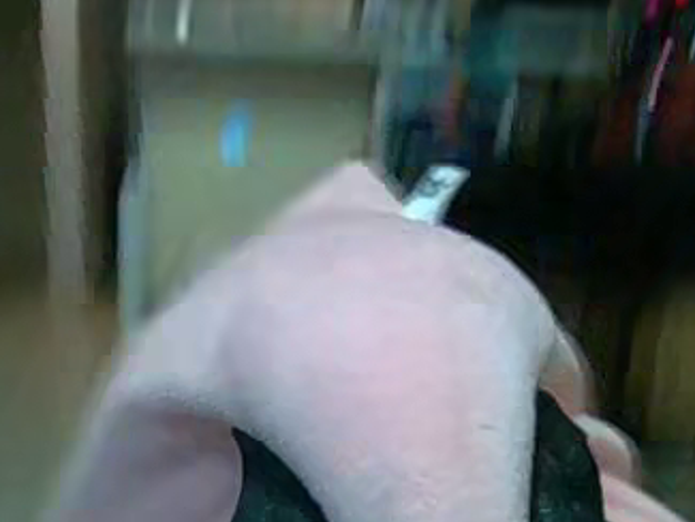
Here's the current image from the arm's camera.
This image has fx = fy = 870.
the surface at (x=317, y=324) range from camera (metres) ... 0.076
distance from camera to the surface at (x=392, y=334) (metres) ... 0.073
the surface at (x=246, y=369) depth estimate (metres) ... 0.080
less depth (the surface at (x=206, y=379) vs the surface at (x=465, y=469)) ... surface at (x=465, y=469)
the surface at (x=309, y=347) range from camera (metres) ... 0.074
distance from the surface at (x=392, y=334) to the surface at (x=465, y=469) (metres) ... 0.014
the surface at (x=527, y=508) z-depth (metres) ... 0.062
